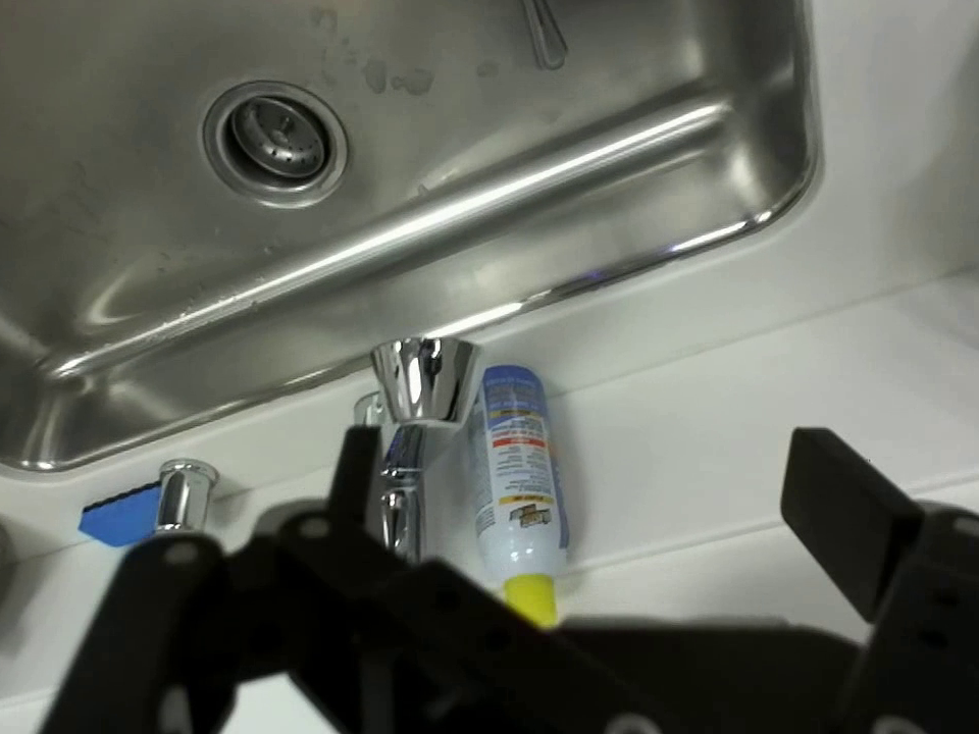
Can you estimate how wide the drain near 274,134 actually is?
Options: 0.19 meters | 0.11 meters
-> 0.11 meters
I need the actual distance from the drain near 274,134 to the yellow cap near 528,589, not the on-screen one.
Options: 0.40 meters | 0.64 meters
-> 0.40 meters
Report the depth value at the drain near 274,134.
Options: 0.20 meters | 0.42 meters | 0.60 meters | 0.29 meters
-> 0.60 meters
